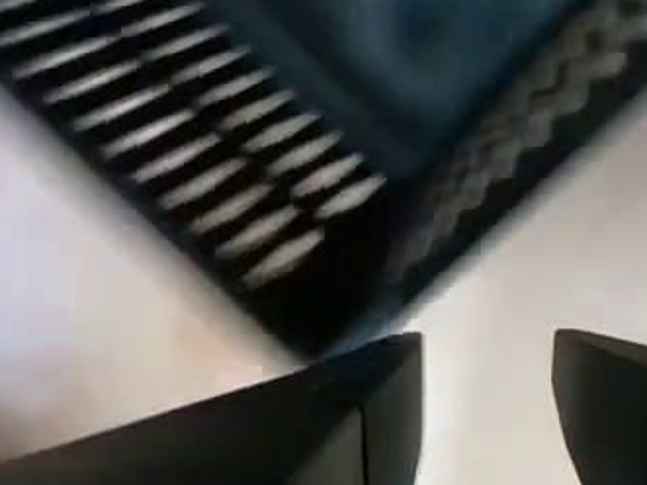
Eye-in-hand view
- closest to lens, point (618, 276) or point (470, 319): Point (618, 276)
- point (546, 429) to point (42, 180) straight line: 0.152 metres
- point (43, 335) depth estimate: 0.222 metres
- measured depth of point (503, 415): 0.150 metres
